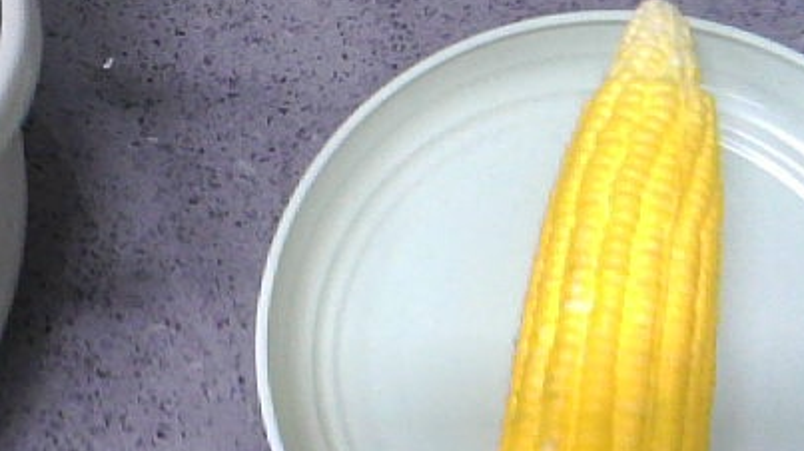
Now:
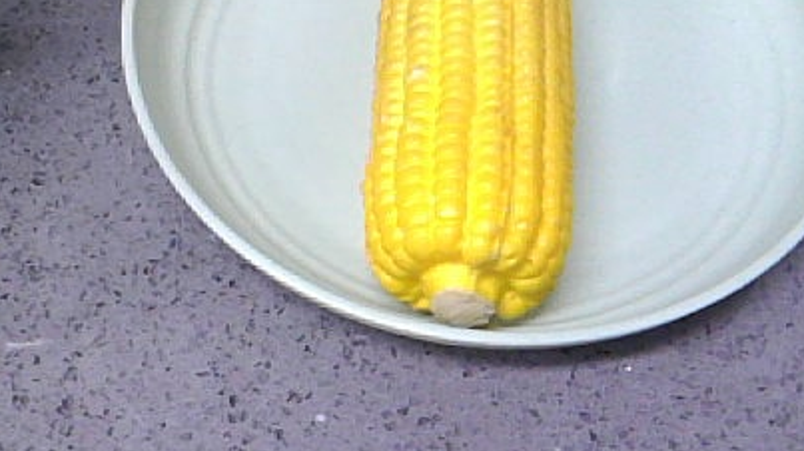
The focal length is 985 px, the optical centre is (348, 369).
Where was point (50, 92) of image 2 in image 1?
[180, 334]
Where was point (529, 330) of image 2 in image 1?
out of view
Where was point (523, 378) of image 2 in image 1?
out of view
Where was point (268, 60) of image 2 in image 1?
[394, 323]
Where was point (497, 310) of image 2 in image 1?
out of view
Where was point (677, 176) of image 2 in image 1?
out of view
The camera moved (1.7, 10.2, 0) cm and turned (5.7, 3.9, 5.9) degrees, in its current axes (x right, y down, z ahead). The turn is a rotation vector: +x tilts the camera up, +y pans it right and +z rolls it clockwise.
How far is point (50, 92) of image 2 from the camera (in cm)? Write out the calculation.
In image 1: (180, 334)
Lens distortion: small
Corrected for the turn = (180, 334) rotated by (-5.7, -3.9, -5.9) degrees = (112, 453)
Disparity in y = 453 - 92 = 361 px
Pixels from centre = 453 - 369 = 84 px
Depth = (focal length * move down - pixels from centre * move ahead) / disparity = (985 * 10.2 - 84 * 0) / 361 = (10047 - 0) / 361 = 10047 / 361 = 27.8 cm
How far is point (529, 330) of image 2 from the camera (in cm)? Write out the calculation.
In image 1: out of view, so can't triangulate
Depth: about 23.3 cm
